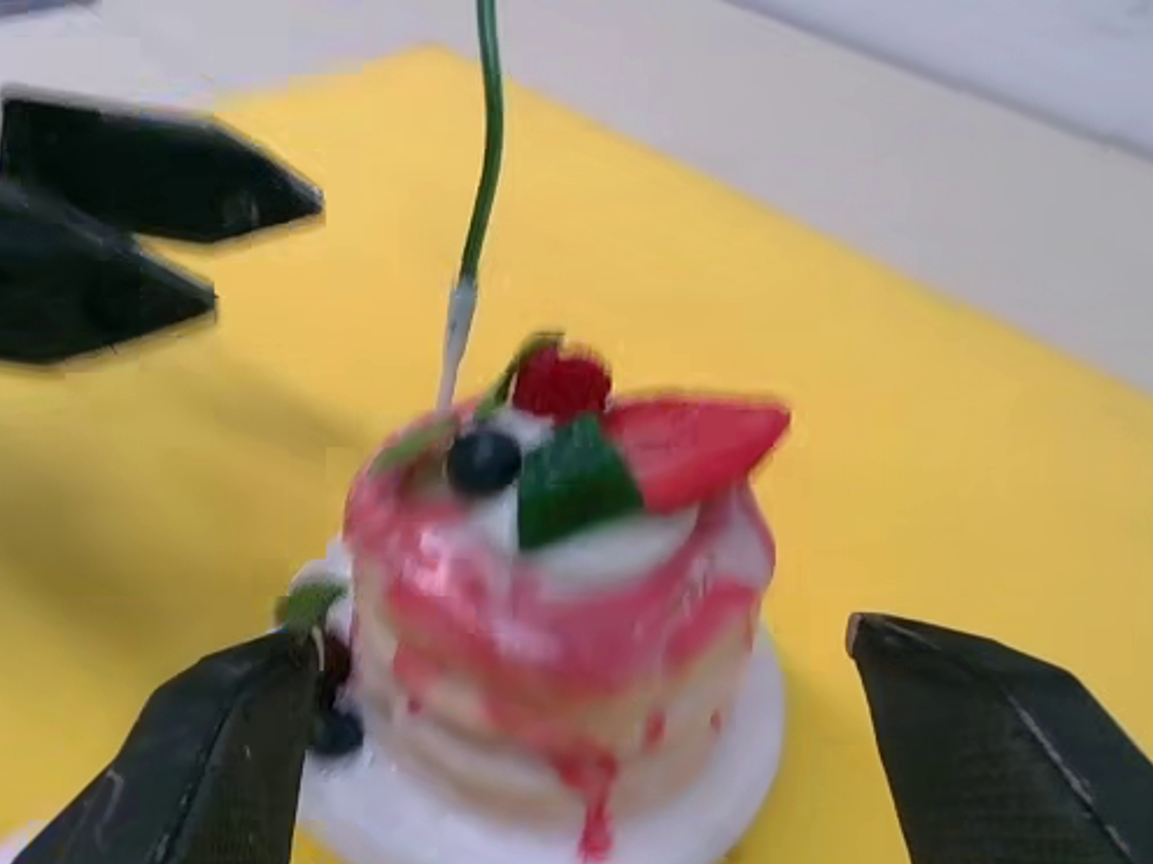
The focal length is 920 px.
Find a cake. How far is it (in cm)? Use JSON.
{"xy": [562, 548], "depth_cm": 16.4}
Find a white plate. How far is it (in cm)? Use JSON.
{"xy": [448, 860], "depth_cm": 18.7}
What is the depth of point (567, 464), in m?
0.163
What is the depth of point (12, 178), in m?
0.206
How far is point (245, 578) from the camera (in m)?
0.247
